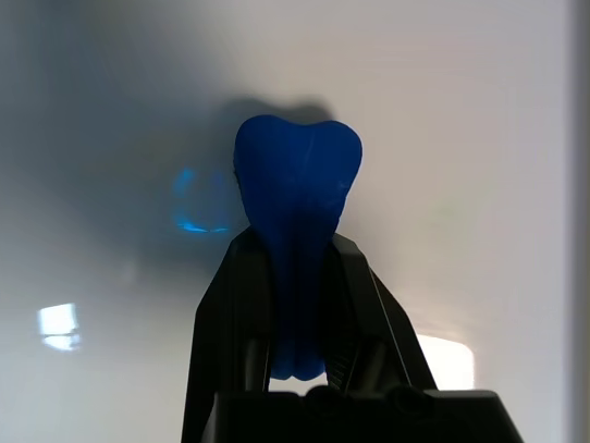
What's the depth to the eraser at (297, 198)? 119mm
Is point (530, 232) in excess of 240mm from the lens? nope
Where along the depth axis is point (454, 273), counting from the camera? 175mm
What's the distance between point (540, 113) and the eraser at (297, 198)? 109mm
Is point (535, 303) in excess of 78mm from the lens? yep
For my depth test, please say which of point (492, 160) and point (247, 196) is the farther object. point (492, 160)
